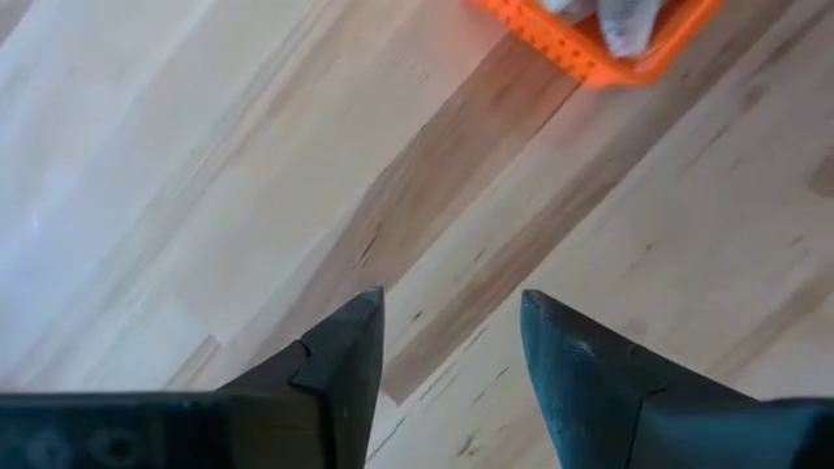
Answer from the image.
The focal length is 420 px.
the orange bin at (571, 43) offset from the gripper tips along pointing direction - 6.9 centimeters.
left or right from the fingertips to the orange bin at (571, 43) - Right.
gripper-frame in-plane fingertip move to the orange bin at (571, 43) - 4.4 centimeters to the right; 7.0 centimeters up.
